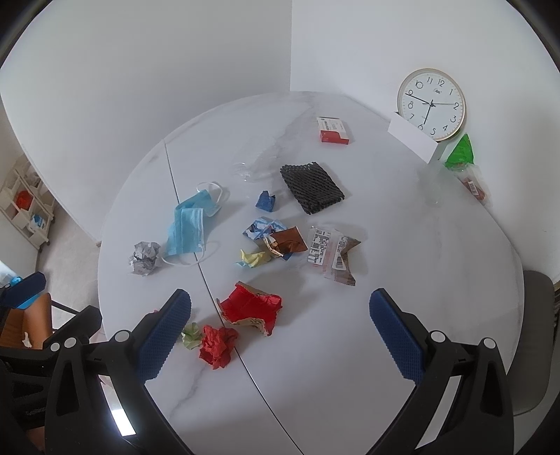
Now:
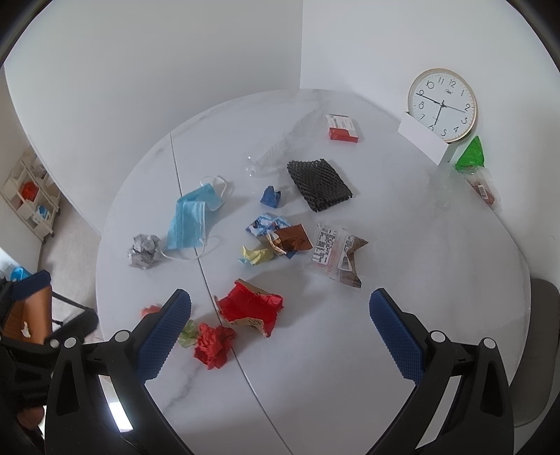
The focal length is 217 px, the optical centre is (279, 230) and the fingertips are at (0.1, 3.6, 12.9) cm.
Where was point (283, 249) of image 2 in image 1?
[279, 252]
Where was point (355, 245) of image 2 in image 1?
[348, 245]
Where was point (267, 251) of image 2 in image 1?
[264, 254]
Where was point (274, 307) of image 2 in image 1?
[273, 307]
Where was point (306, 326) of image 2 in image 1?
[305, 324]
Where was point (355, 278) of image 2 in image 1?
[349, 276]
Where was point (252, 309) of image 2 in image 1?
[252, 310]
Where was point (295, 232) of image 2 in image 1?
[290, 234]
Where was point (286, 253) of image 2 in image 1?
[282, 255]
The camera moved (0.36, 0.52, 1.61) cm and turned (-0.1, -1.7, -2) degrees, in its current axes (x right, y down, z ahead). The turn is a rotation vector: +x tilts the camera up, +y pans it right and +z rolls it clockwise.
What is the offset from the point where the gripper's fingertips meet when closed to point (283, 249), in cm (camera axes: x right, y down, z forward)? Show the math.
In image 1: (279, 252)
Lens distortion: small
Without the rotation = (279, 252) rotated by (0.1, 1.7, 2) degrees = (285, 252)
Parallax in y = 252 - 249 = 3 px, too small to triangulate
Depth by eye ≈ 32.4 cm
Right of the camera = (x - centre x) * depth / focal length = (283 - 279) * 32.4 / 217 = 0.6 cm
Down from the camera = (y - centre y) * depth / focal length = (249 - 230) * 32.4 / 217 = 2.8 cm
Offset = (right, down, depth) - fingertips = (0.6, 2.8, 32.4) - (0.1, 3.6, 12.9) = (0.5, -0.8, 19.5) cm
Between the fingers? no
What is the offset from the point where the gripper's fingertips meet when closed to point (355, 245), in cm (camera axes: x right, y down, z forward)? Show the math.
In image 1: (348, 245)
Lens distortion: small
Without the rotation = (348, 245) rotated by (0.1, 1.7, 2) degrees = (355, 247)
Parallax in y = 247 - 245 = 2 px, too small to triangulate
Depth by eye ≈ 34.9 cm
Right of the camera ≈ 12.7 cm
Down from the camera ≈ 2.5 cm
Offset = (right, down, depth) - fingertips = (12.7, 2.5, 34.9) - (0.1, 3.6, 12.9) = (12.6, -1.1, 22.0) cm
Between the fingers? no
